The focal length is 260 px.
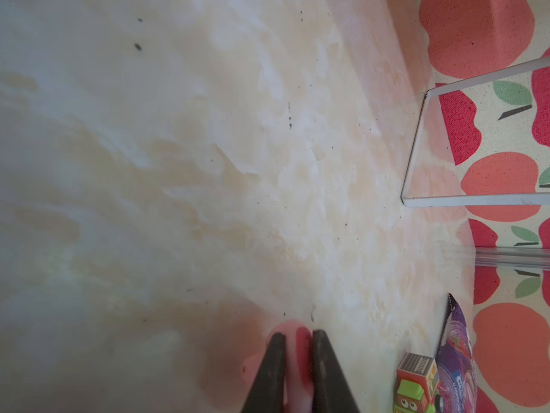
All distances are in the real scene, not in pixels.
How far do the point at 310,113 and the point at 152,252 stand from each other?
0.115m

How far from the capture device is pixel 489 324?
0.549 meters

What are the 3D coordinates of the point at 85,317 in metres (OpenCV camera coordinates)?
(-0.054, 0.030, 0.081)

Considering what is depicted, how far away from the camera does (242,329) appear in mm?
118

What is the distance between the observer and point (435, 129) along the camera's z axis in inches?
15.12

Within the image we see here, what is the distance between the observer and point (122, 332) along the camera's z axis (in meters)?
0.087

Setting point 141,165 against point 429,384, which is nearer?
point 141,165

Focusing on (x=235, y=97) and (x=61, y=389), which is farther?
(x=235, y=97)

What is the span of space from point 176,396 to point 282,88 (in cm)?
13.8

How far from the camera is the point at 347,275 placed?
182 millimetres

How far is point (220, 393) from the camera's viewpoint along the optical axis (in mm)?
109

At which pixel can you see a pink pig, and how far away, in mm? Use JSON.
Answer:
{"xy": [299, 381], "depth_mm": 82}

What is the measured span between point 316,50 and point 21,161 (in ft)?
0.523

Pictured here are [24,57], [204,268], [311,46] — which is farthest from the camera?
[311,46]

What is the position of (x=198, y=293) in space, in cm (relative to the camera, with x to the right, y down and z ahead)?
(-2.9, 3.1, 10.5)

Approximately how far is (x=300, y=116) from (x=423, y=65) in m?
0.324

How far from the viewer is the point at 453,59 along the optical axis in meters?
0.386

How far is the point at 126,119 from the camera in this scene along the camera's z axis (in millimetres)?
90
